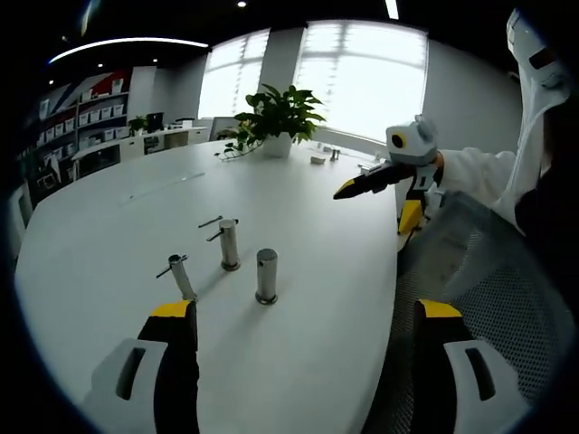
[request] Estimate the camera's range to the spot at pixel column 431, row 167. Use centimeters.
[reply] The depth is 23.2 cm.
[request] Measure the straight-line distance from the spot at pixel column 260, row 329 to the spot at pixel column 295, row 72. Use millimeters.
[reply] Somewhere around 2927 mm.
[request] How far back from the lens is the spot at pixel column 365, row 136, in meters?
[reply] Its depth is about 2.155 m.
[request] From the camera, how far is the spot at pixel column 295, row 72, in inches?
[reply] The depth is 82.7 in.
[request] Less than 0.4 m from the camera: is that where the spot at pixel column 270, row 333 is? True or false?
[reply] true
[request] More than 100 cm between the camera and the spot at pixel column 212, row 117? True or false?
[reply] true
